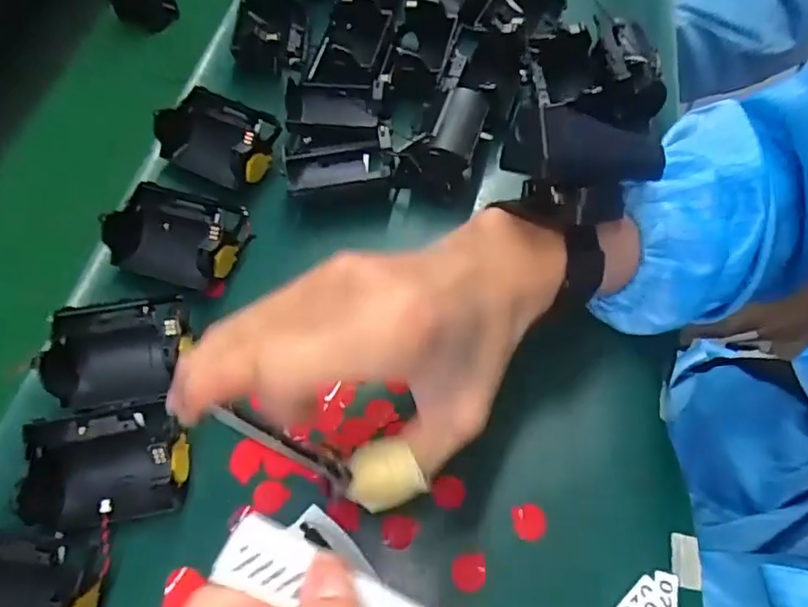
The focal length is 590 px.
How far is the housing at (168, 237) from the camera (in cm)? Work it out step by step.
Opposite edges: (100, 217), (241, 255)
Real size ≈ 8.9 cm
Apparent size = √((241 − 100)² + (255 − 217)²) = 146 px
Depth = focal length × real size ÷ apparent size = 590 × 8.9 ÷ 146 = 36.0 cm
